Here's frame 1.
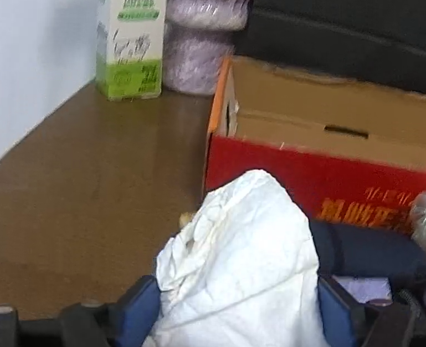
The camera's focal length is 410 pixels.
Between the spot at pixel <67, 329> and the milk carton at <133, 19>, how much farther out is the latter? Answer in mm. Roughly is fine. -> The milk carton at <133, 19> is 378 millimeters farther back.
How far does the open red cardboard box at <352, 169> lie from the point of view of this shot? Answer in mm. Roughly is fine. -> Depth: 277 millimeters.
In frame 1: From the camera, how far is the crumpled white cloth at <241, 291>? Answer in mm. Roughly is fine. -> Roughly 135 millimeters from the viewpoint.
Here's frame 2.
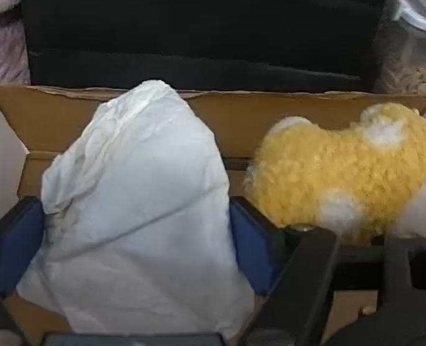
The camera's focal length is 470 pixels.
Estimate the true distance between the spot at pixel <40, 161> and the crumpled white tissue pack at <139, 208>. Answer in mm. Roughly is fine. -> That's roughly 214 millimeters.
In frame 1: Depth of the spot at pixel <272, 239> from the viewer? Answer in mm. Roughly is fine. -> Close to 147 millimeters.
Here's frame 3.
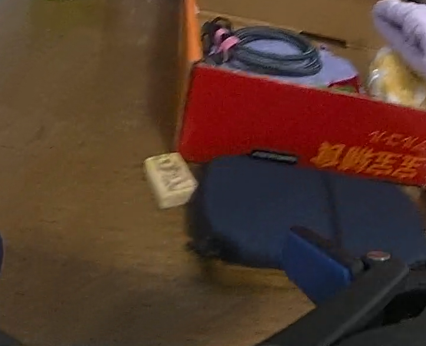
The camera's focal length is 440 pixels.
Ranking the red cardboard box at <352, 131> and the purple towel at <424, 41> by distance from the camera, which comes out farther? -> The purple towel, I'd say.
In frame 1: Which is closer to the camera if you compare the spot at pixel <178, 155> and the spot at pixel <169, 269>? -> The spot at pixel <169, 269> is closer.
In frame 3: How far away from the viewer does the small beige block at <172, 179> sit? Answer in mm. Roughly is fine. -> About 249 millimeters from the camera.
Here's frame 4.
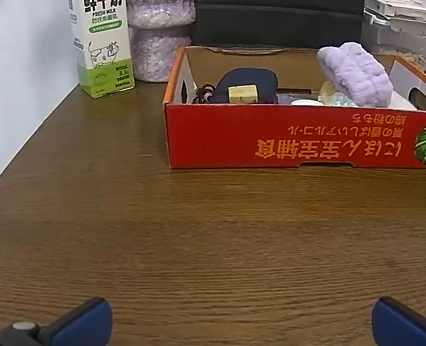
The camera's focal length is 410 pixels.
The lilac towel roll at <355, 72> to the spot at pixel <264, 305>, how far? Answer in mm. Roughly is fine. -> It comes to 292 millimeters.
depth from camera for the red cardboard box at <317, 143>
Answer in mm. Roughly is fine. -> About 395 millimeters.
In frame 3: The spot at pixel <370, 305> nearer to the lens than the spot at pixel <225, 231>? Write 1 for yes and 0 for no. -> 1
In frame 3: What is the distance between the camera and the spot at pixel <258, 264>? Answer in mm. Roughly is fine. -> Approximately 215 millimeters.
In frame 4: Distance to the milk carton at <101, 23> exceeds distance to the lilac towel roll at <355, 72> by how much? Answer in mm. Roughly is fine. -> About 124 millimeters.
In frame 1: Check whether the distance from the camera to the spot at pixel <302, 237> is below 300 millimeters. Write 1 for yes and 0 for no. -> 1
